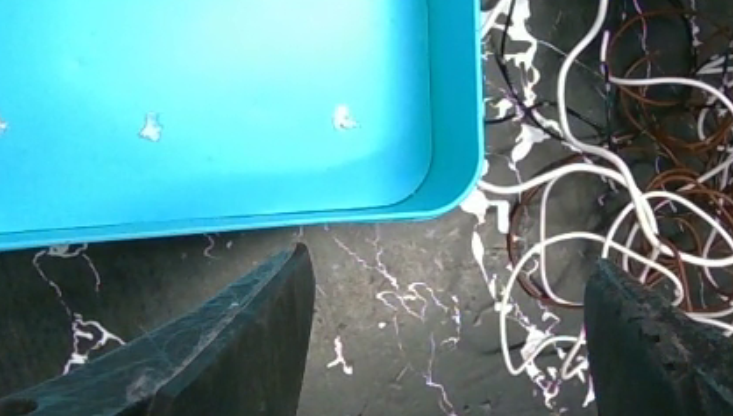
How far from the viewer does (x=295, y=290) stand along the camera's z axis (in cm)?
13.6

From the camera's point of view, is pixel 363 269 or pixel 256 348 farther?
pixel 363 269

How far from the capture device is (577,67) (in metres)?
0.307

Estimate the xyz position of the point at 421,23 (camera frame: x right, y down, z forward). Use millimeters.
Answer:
(22, -71, 289)

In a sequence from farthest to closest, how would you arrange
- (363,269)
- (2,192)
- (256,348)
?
(363,269)
(2,192)
(256,348)

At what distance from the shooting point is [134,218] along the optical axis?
27.2 centimetres

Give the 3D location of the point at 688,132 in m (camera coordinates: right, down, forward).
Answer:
(0.143, -0.033, 0.321)

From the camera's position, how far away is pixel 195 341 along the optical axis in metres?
0.100

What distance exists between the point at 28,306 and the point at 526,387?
0.191 meters

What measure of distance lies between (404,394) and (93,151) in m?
0.146

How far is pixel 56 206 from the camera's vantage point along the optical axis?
10.51 inches

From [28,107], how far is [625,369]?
0.725 ft

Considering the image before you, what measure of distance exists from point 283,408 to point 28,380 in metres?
0.176

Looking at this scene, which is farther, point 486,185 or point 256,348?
point 486,185

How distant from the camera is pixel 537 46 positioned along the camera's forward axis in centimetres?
30.3

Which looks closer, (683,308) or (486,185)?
(486,185)

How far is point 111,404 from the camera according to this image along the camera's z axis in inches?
3.06

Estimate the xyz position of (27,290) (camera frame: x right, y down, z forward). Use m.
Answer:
(-0.113, 0.027, 0.270)

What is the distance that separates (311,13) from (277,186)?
0.212ft

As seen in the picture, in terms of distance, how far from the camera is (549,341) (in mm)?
314

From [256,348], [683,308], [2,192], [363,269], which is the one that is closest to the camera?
[256,348]

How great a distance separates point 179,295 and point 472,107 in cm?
12.5

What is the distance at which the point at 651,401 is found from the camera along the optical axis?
95mm
